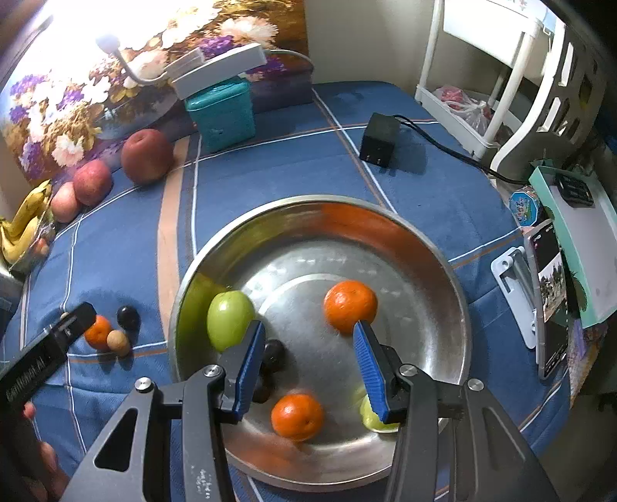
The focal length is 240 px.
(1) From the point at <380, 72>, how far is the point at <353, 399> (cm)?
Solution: 55.8 centimeters
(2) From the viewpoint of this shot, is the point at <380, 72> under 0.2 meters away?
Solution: no
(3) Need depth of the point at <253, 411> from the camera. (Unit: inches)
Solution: 6.4 inches
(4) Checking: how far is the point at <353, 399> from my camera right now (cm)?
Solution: 16.5 centimeters
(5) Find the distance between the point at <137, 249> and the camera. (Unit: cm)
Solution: 22.0 centimeters
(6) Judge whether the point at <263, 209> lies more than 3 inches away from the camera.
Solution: yes
